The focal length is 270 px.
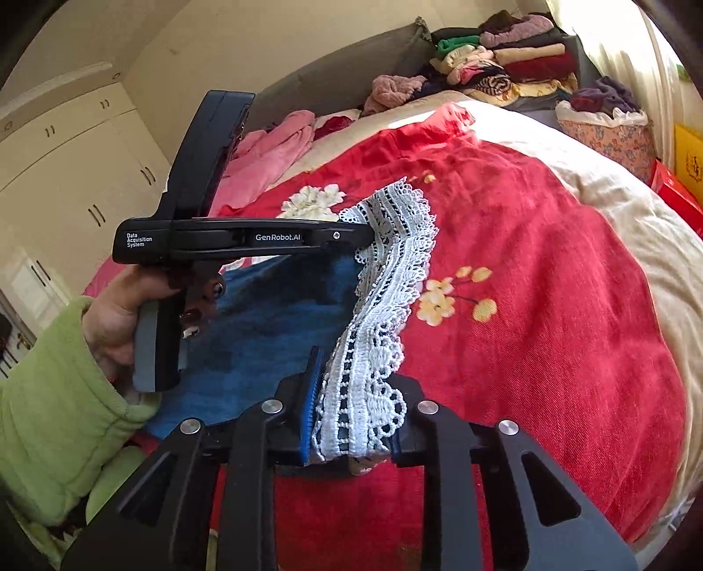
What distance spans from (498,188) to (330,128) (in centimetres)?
165.5

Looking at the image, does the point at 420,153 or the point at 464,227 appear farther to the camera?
the point at 420,153

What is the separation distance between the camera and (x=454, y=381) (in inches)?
5.41

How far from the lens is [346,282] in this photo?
227mm

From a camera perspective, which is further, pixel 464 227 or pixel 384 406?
pixel 464 227

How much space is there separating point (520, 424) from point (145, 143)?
3479 millimetres

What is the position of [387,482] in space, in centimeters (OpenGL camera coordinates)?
(2.1, -10.4, -11.6)

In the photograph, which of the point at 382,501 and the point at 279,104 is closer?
the point at 382,501

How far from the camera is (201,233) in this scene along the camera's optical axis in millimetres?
119

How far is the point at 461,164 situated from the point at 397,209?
0.599ft

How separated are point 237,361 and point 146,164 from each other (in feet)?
10.248

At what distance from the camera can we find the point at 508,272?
16.4 centimetres

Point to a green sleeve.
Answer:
(52, 395)

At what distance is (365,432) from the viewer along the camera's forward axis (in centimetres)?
7.8

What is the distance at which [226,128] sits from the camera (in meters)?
0.123

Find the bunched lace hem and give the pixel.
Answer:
[387, 272]

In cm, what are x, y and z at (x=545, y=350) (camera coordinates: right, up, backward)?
(10.5, -3.3, -11.4)

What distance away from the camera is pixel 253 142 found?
1.320 metres

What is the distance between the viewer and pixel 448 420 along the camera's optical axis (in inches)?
2.80

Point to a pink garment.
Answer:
(273, 149)
